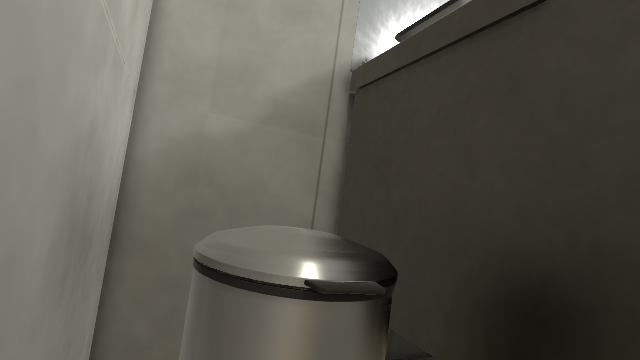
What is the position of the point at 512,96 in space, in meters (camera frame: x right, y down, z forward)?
(0.273, -0.118, 0.479)

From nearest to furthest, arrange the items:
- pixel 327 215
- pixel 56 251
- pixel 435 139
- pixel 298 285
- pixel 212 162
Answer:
pixel 298 285 < pixel 56 251 < pixel 435 139 < pixel 212 162 < pixel 327 215

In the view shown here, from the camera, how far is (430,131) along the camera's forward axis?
0.620 metres

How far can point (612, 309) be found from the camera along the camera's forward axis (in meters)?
0.340

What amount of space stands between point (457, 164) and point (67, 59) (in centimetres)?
51.5

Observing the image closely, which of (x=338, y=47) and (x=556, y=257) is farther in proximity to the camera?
(x=338, y=47)

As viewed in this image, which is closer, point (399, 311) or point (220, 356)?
point (220, 356)

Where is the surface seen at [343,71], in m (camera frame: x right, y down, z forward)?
(0.065, -0.299, 0.932)

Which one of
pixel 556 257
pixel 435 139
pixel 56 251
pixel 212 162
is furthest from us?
pixel 212 162

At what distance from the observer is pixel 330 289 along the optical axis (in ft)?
0.943

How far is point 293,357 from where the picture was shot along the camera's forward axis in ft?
0.997

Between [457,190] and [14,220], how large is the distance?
20.83 inches

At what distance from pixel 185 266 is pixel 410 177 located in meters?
0.528

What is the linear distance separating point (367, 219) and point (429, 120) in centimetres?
26.0

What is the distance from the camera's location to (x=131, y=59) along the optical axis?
1.908 feet

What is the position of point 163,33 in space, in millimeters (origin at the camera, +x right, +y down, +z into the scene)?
(-345, -323, 744)

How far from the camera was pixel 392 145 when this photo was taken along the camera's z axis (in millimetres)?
720

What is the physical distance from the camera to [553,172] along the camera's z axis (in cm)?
41.2

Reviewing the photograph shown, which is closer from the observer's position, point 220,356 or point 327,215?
point 220,356

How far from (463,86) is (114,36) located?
0.516m

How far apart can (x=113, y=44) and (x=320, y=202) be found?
0.590 m

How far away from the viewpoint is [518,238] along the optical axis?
439 mm

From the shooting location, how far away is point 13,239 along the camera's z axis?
0.223m
